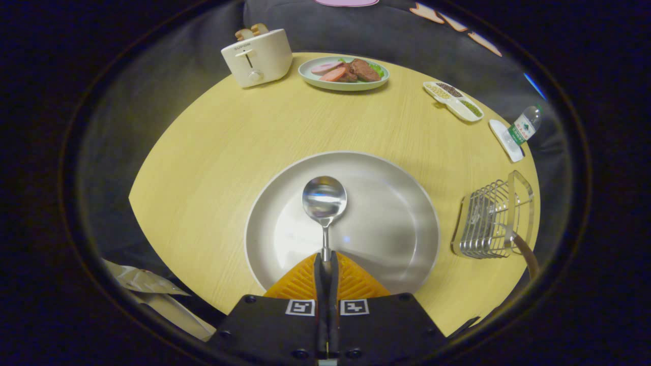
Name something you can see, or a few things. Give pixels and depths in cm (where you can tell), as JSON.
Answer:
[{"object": "wire cutlery holder", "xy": [490, 221]}, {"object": "large white plate", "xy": [407, 254], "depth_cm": 16.2}, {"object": "brown handle", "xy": [526, 254]}, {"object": "shiny metal spoon", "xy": [325, 201], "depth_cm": 16.9}, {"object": "small water bottle", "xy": [524, 127]}, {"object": "white toaster", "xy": [257, 57]}]

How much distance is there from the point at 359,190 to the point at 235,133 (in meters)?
0.244

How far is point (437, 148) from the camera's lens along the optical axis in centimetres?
22.5

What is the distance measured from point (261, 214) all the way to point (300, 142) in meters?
0.132

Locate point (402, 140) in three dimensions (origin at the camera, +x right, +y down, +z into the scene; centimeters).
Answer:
(11.4, -8.9, 23.2)

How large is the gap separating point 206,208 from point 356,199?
0.220 m

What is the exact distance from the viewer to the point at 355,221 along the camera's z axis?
0.596 ft

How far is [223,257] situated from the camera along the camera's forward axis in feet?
0.580

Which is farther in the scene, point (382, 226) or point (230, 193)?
point (230, 193)

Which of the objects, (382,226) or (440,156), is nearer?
(382,226)

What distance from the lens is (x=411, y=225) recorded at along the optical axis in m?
0.173

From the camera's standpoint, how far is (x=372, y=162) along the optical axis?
0.615ft

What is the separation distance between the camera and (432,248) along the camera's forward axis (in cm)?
14.6

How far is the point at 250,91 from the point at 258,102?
3.42 inches

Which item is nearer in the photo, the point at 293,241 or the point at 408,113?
the point at 293,241

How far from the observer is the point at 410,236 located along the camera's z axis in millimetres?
169

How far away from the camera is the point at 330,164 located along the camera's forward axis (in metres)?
0.194

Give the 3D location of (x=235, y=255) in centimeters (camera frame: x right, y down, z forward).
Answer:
(-12.3, 9.9, 17.8)
